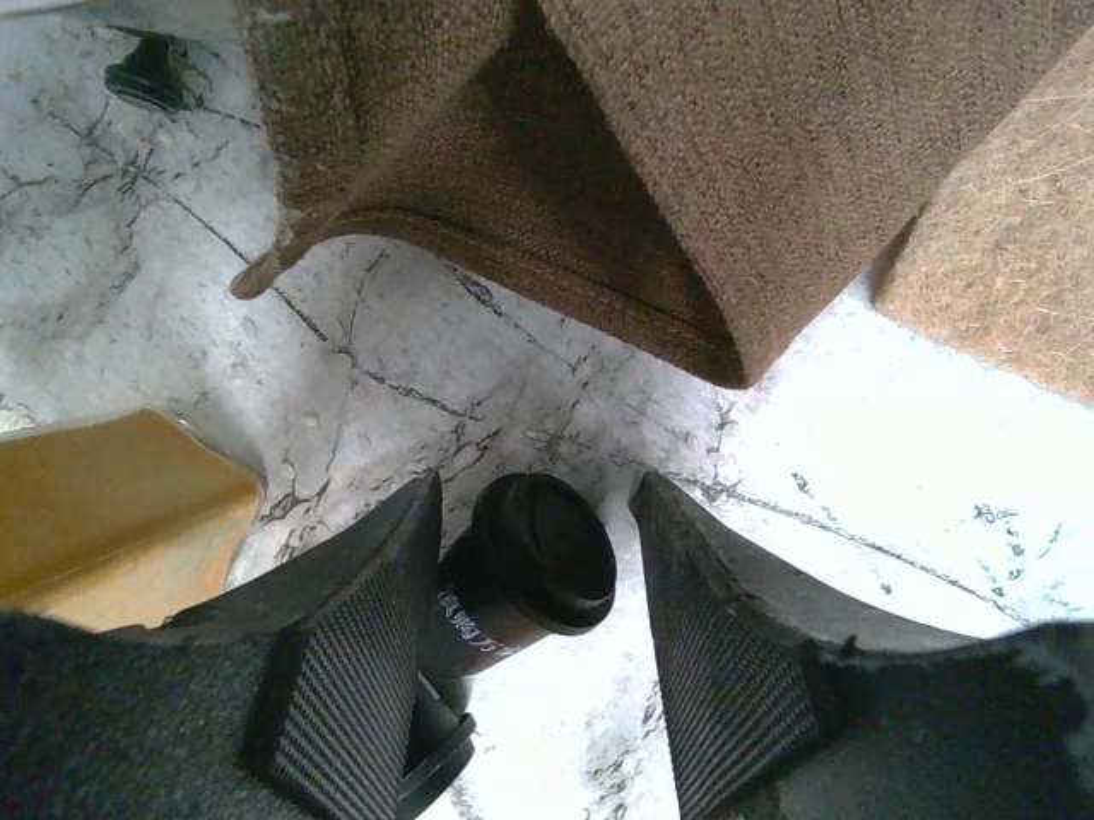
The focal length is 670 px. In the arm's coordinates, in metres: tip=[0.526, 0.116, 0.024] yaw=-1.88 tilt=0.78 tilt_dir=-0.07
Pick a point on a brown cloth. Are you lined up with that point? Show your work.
Brown cloth: at (674, 171)
Where the gripper would land if lowered vertically: (524, 494)
Offset right in the picture ≈ 0.035 m
Offset up in the picture ≈ 0.056 m
Picture right, in the arm's axes = (cos(yaw), sin(yaw)) = (cos(-1.88), sin(-1.88)) = (-0.304, -0.953)
Picture up, in the arm's axes = (-sin(yaw), cos(yaw)) = (0.953, -0.304)
Move = offset right × picture right + offset up × picture up = 0.035 × (-0.304, -0.953) + 0.056 × (0.953, -0.304) = (0.043, -0.050) m
Goal = tip + move = (0.526, 0.116) + (0.043, -0.050) = (0.569, 0.066) m
Distance to move = √(0.043² + (-0.050)²) = 0.066 m
Lined up (within 0.02 m)? 0.066 ≥ 0.02, so no
